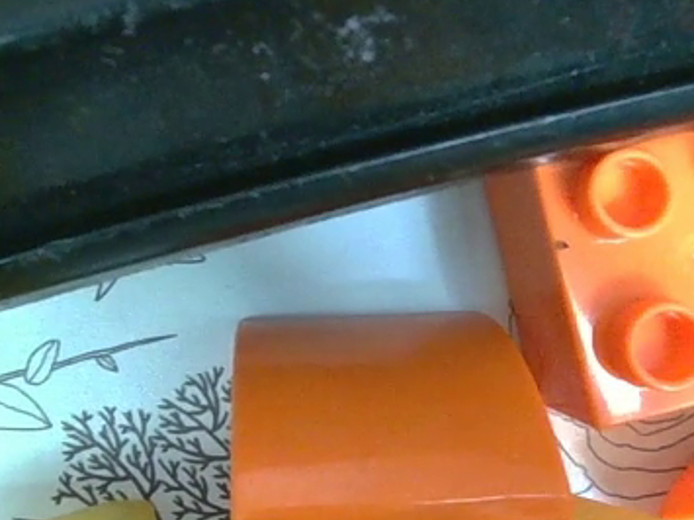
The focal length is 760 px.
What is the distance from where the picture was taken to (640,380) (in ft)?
0.260

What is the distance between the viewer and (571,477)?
3.94 inches

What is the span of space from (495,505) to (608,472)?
0.035m

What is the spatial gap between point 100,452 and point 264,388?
0.027 meters

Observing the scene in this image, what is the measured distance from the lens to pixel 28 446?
9.4 cm

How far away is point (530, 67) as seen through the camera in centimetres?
6.3

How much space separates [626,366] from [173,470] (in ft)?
0.182

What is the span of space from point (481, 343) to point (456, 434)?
0.016 metres

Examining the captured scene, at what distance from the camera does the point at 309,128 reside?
62mm

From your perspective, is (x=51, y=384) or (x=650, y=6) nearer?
(x=650, y=6)

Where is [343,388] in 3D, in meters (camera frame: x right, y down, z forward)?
(0.000, 0.014, 0.083)

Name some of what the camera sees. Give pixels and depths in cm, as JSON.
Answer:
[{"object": "curved orange lego", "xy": [395, 495], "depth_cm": 7.2}, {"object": "black container", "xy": [378, 14], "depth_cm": 5.7}]

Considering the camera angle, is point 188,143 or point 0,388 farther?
point 0,388

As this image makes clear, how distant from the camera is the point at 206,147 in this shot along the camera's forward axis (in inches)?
2.39

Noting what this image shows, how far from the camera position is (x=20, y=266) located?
6.2 centimetres

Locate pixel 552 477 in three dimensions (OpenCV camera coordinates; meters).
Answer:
(0.020, 0.021, 0.075)

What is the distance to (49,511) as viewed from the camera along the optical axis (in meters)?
0.094
